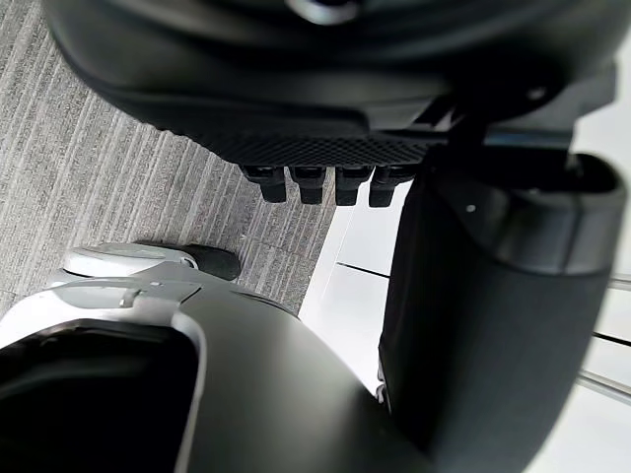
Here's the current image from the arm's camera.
**What distance is there between the spot at column 404, row 453 and the spot at column 522, row 345, in cm?**
2.6 cm.

**Work out how far the spot at column 404, row 453 is from the camera's viewpoint. I need it in cm.**
4.8 cm.

**What distance is the spot at column 222, row 18 from the camera at, in cm?**
3.7 cm.

**From the camera, how far is the spot at column 267, row 252, in cm?**
59.4 cm.

**What depth would a depth sensor at the camera report for the spot at column 522, row 345, in cm?**
4.0 cm.

**In this photo, does the spot at column 99, row 88 lie less than 10 cm from the point the shot was taken from?**
Yes.

**Can you tell how far the spot at column 573, row 335 is from the camera, in cm?**
4.0 cm.

